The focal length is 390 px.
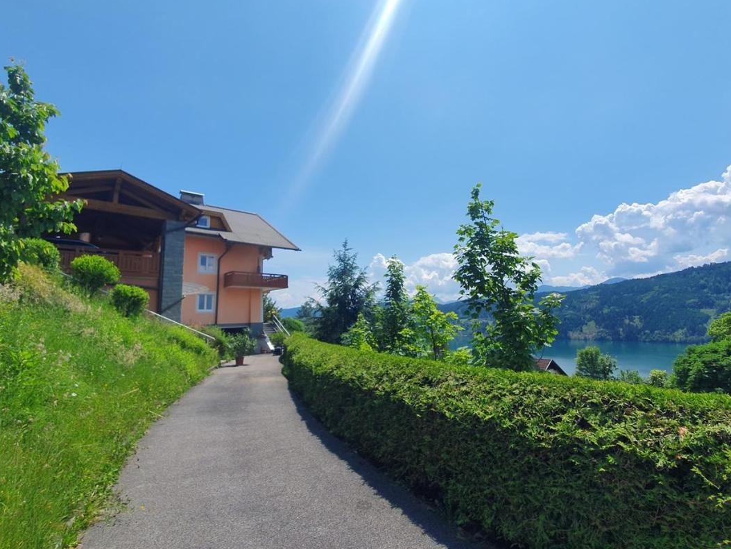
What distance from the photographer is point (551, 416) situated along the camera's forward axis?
11.0 feet

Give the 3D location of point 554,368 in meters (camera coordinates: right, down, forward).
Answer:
(20.50, 10.18, 41.28)

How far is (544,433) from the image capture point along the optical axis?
3246 mm

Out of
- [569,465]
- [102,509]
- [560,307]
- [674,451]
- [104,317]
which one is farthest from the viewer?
[104,317]

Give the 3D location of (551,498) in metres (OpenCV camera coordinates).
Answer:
(1.48, 1.77, 3.06)

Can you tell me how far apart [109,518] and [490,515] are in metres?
3.73

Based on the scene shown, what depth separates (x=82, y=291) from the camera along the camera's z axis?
12.6 metres

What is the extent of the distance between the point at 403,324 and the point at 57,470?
8695 mm

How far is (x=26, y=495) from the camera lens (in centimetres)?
330

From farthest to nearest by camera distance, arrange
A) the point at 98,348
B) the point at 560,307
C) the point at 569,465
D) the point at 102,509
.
the point at 98,348, the point at 560,307, the point at 102,509, the point at 569,465

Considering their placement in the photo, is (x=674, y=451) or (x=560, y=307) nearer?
(x=674, y=451)

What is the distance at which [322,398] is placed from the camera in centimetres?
789

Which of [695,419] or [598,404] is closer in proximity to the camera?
[695,419]

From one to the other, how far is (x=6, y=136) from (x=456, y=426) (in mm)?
6858

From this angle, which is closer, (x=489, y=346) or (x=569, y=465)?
(x=569, y=465)

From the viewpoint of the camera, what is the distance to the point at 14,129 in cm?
547

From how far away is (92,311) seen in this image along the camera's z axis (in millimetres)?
10726

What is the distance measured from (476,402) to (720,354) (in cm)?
2076

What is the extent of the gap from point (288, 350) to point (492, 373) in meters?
10.8

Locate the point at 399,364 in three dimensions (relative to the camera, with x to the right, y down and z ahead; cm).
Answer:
(53, 137, 595)

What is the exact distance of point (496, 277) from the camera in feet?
22.8

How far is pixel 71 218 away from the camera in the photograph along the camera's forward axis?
6.40 meters

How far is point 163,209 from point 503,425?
68.9 ft
